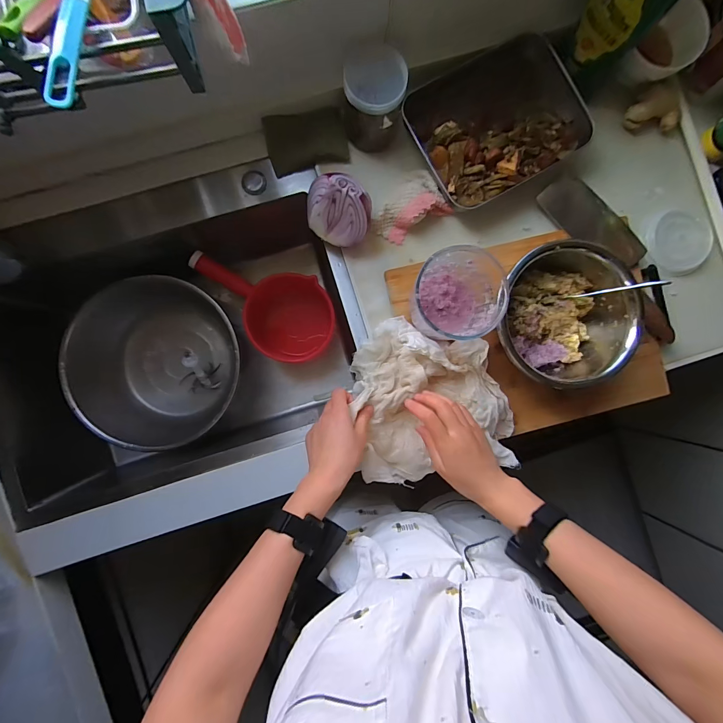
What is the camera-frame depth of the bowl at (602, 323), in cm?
50.3
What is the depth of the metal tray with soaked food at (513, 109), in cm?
53.4
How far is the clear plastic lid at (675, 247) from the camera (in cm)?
57.1
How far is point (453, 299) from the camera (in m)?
0.426
